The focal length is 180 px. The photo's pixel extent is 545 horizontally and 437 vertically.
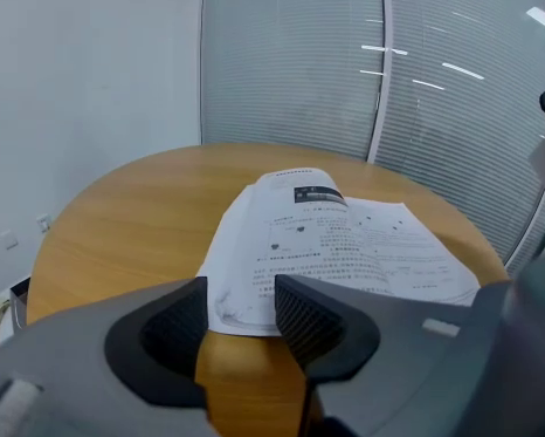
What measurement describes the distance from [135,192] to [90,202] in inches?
3.64

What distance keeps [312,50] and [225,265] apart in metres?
1.007

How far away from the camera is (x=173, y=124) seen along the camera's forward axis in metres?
1.046

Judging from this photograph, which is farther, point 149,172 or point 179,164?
point 179,164

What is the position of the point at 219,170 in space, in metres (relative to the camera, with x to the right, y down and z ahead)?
(-0.134, -0.122, 0.421)

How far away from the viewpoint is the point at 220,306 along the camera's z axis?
0.466ft

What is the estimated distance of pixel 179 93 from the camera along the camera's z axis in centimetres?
96.6

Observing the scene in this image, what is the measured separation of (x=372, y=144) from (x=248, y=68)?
79.2cm

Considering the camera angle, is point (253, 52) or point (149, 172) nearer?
point (149, 172)

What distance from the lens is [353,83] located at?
66.1 centimetres

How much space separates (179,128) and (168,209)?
3.935 ft

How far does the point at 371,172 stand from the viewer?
0.576 meters

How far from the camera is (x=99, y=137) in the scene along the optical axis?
659 mm

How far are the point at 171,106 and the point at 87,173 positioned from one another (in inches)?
29.31

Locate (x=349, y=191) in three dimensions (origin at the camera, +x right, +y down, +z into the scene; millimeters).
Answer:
(179, -59, 399)

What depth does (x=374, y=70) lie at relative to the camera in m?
0.595

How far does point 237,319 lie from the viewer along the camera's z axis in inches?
5.28

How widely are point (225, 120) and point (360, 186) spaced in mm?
960

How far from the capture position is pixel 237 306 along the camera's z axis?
0.468 ft

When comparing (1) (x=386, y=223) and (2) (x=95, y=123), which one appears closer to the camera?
(1) (x=386, y=223)

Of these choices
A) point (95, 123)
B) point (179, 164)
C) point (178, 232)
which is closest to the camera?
point (178, 232)

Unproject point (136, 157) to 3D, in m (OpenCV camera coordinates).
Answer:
(-0.900, -0.387, 0.907)

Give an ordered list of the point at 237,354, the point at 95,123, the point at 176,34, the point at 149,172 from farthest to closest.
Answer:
the point at 176,34
the point at 95,123
the point at 149,172
the point at 237,354
